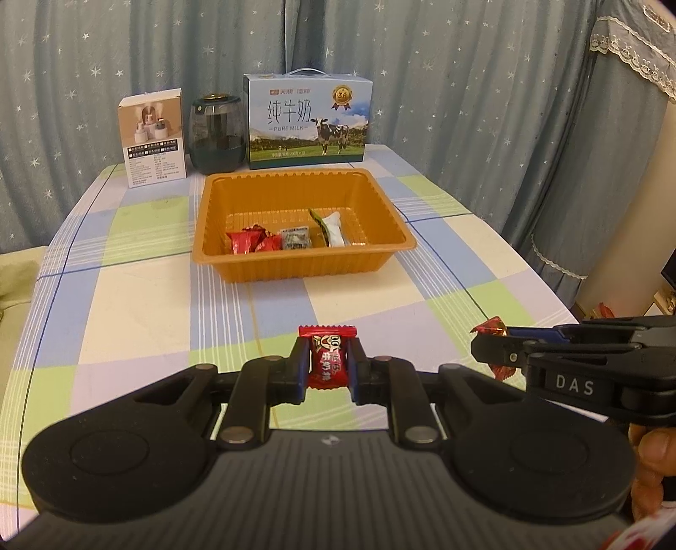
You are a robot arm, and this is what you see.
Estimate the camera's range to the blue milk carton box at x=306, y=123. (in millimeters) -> 635mm.
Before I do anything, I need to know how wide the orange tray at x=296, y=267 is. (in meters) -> 0.27m.
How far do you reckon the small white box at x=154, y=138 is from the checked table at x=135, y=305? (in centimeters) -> 38cm.
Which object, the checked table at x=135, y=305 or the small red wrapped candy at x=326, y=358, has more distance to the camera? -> The checked table.
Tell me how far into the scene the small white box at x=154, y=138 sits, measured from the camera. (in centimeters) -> 53cm.
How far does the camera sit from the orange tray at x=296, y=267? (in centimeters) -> 39cm.
